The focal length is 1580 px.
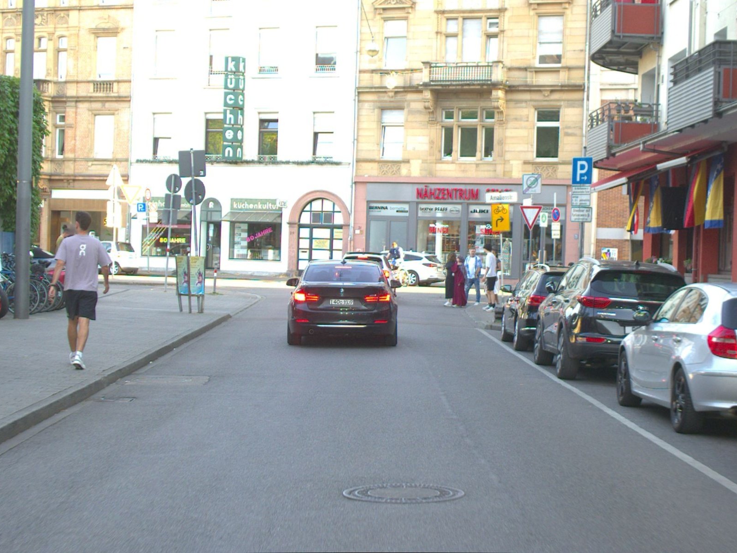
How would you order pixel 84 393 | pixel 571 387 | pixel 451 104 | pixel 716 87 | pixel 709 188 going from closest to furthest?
pixel 84 393, pixel 571 387, pixel 716 87, pixel 709 188, pixel 451 104

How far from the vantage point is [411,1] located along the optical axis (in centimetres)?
7030

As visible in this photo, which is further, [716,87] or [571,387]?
[716,87]

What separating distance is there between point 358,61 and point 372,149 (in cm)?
401

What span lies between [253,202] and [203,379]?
5418cm

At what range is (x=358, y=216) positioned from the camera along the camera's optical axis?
71.6 meters

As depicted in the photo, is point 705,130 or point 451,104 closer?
point 705,130

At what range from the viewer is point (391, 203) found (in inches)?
2795

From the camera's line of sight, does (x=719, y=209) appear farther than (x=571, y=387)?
Yes

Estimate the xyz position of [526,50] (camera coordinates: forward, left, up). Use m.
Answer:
(68.29, -6.85, 9.74)

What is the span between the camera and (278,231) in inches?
2876

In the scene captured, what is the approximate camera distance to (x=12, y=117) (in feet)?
114

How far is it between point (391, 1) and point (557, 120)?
32.0ft

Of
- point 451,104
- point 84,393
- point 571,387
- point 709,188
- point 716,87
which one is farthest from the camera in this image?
point 451,104

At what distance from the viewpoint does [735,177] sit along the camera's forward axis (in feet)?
104

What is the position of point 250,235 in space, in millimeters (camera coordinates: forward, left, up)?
(74102, 5557, 1897)

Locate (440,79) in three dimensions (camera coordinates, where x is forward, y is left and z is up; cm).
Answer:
(6887, -315, 852)

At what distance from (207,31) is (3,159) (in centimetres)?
4096

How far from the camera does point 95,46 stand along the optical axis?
253 ft

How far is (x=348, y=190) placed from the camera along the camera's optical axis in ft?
235

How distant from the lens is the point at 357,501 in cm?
1011

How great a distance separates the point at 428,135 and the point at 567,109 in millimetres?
6403

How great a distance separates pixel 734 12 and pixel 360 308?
42.3 feet
